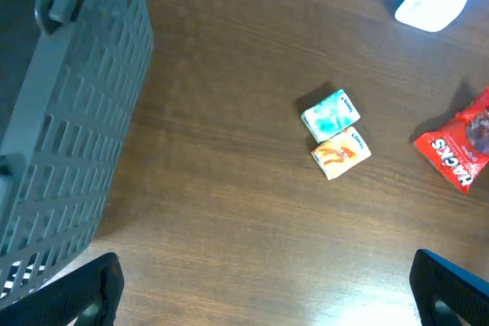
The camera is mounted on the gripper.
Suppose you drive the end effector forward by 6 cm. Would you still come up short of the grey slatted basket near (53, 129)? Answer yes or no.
Yes.
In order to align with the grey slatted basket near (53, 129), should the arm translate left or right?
Left for the grey slatted basket near (53, 129).
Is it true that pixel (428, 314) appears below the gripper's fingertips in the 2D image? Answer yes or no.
Yes.
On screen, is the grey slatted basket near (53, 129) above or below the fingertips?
The grey slatted basket near (53, 129) appears above the fingertips in the frame.
